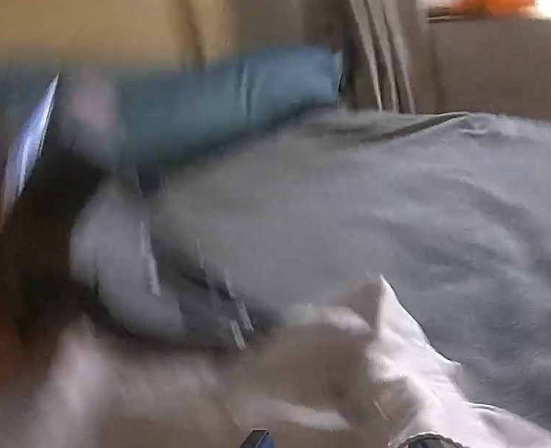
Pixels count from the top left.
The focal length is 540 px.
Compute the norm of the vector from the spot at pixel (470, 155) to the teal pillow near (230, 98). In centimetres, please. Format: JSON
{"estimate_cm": 47}
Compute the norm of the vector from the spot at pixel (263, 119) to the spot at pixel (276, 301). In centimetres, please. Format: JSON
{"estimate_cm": 63}
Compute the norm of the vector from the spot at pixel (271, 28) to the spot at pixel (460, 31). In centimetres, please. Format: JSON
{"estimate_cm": 54}
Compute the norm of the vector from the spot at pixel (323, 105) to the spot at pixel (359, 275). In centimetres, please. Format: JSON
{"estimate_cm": 73}
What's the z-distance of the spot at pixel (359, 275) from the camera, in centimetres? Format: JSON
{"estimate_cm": 41}
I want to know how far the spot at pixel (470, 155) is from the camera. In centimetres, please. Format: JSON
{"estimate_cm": 62}
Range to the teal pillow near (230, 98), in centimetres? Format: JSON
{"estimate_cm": 95}
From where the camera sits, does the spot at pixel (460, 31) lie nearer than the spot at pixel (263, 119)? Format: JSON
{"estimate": false}
